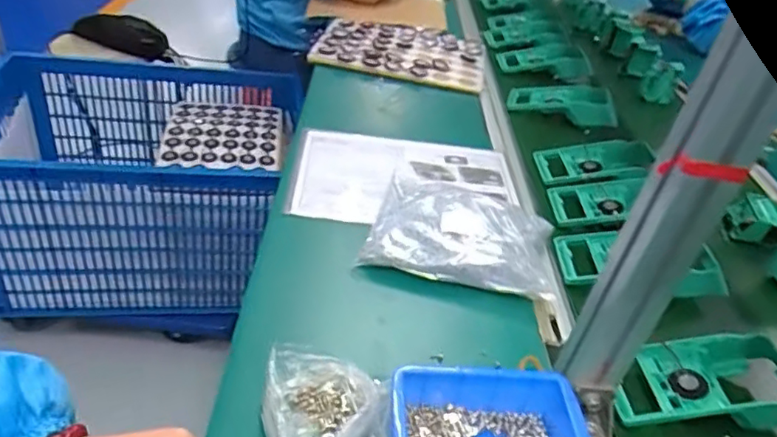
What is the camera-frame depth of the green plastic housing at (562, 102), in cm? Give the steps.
Opposite edges: (506, 106), (614, 106)
True size across the line of sight: about 19.5 cm
Size in the image = 614 - 506 = 108 px
Focal length: about 580 px
Distance = focal length * true size / size in the image = 580 * 19.5 / 108 = 104.7 cm
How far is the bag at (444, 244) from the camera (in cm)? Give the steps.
Opposite edges: (358, 252), (557, 289)
True size across the line of sight: about 24.0 cm
Size in the image = sqrt((557 - 358)^2 + (289 - 252)^2) = 202 px
Distance = focal length * true size / size in the image = 580 * 24.0 / 202 = 68.9 cm
